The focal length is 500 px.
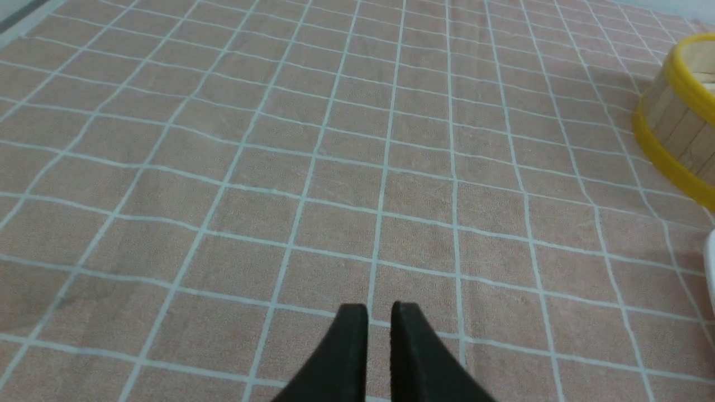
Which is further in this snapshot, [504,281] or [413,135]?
[413,135]

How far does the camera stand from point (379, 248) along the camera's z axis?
0.953ft

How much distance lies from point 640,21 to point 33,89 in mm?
674

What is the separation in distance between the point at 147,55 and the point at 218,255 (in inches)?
8.51

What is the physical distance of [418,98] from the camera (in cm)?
42.0

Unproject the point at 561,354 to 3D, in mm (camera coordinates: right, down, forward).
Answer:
(103, 75, 259)

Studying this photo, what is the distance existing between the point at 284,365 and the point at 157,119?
0.202 meters

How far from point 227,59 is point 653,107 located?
35.3cm

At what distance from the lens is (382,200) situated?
0.321 m

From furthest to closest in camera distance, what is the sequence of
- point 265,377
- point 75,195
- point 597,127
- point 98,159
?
1. point 597,127
2. point 98,159
3. point 75,195
4. point 265,377

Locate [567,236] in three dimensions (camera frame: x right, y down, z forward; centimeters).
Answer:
(13.3, 1.9, 32.6)

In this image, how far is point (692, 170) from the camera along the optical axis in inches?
14.87

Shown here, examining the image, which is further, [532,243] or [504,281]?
[532,243]

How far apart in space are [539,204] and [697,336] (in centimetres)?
11.7

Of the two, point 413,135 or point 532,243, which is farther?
point 413,135

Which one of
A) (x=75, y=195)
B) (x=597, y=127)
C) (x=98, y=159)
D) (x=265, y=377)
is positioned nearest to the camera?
(x=265, y=377)

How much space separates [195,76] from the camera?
38.9 centimetres

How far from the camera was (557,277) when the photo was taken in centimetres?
29.8

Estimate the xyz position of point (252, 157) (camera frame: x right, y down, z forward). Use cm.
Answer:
(-7.1, -3.3, 33.1)

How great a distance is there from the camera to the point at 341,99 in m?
0.399

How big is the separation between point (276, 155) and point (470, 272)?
5.78 inches

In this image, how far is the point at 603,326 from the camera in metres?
0.277

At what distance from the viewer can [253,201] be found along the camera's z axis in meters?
0.301
